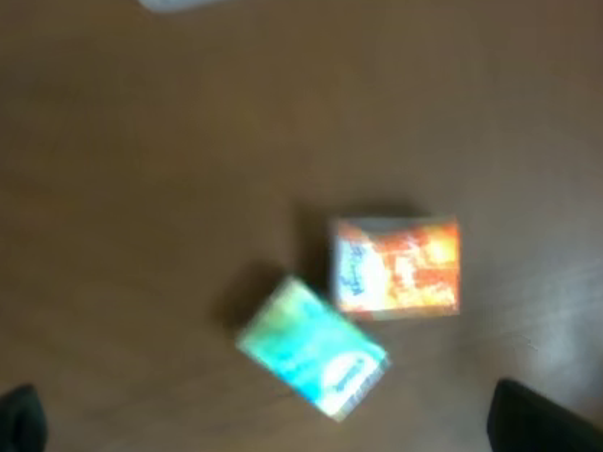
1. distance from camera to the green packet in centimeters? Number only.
27.5
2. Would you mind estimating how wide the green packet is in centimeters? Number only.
5.0
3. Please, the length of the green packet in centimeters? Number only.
8.0
